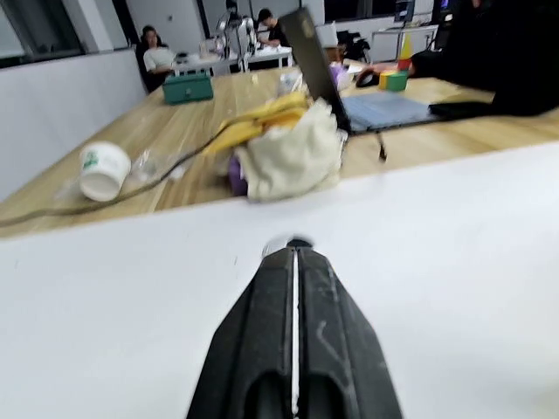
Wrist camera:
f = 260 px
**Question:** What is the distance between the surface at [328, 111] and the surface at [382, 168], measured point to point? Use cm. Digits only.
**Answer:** 11.2

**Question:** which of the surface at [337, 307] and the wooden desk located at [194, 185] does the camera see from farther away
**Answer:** wooden desk located at [194, 185]

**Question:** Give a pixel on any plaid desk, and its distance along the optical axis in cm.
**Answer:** No plaid desk in this image.

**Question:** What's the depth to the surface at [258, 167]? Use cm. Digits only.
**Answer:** 35.1

